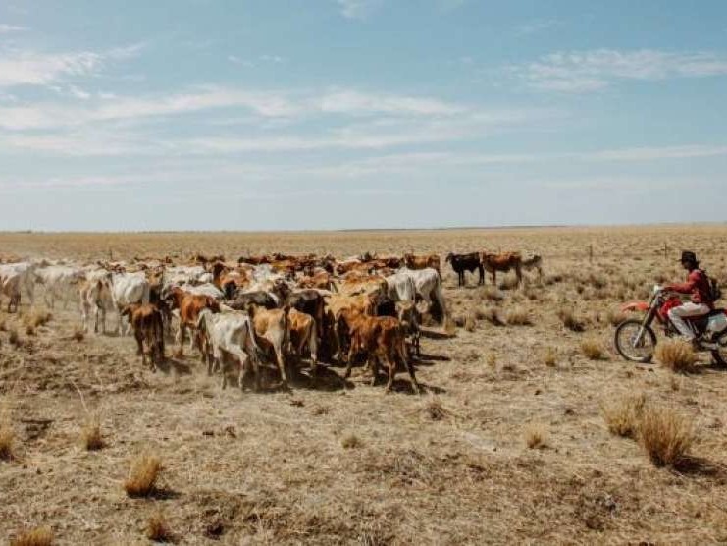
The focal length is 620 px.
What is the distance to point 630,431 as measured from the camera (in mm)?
8392

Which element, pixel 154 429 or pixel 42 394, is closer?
pixel 154 429

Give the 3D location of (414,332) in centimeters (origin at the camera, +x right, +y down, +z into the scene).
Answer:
(115, 134, 1397)

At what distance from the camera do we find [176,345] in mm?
14541

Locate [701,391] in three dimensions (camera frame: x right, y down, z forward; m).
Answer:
(5.74, 2.01, 10.52)

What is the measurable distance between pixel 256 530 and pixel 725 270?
3131 cm

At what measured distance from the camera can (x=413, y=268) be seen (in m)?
27.4

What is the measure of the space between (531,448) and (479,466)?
1.06 metres

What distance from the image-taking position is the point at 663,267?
34965mm

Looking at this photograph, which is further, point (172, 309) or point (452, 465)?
point (172, 309)

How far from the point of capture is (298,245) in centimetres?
7910

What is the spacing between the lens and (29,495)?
22.3 ft

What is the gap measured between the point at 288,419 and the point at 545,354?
6.29m

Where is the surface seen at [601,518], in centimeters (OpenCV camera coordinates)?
(243, 251, 630)

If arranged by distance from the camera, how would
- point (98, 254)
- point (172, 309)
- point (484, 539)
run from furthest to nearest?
point (98, 254), point (172, 309), point (484, 539)

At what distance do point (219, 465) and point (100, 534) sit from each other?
1758mm

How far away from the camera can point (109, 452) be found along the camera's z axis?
8.06 m

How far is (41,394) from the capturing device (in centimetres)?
1076

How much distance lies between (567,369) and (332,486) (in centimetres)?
688

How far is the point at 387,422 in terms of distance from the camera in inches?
364

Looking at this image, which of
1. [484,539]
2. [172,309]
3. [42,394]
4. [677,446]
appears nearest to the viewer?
[484,539]

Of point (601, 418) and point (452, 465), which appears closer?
point (452, 465)

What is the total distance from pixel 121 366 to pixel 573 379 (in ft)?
29.5
